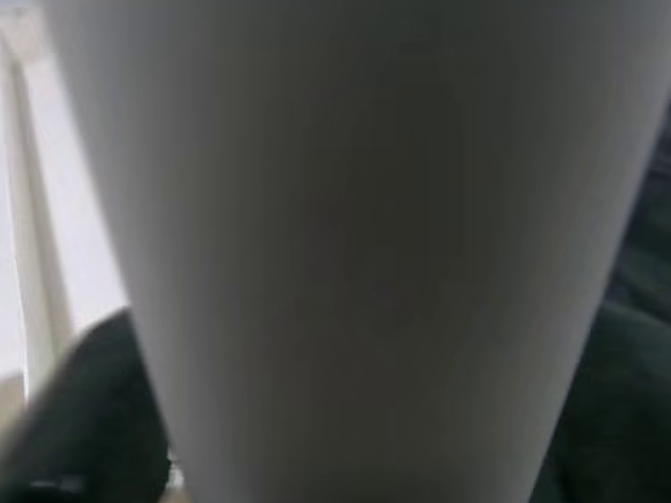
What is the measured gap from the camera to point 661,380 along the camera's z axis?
0.066 m

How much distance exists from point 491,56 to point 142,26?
2.9 cm

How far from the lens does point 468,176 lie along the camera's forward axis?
50 millimetres

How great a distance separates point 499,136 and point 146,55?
31 mm

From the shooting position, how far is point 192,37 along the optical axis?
0.047 m

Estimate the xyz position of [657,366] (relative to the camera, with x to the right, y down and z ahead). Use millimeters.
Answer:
(36, 13, 67)

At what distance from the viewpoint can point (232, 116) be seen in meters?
0.048

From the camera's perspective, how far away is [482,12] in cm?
4.5

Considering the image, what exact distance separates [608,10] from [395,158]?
0.032 m

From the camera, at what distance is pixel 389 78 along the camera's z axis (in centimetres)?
4.6

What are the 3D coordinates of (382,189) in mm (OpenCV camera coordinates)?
(4, -5, 49)

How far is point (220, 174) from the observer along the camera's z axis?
0.050 m

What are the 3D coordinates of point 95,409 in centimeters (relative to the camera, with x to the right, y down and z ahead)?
(-2.6, 1.7, 6.2)

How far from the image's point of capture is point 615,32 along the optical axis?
0.068 metres

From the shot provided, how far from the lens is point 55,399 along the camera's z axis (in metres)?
0.062
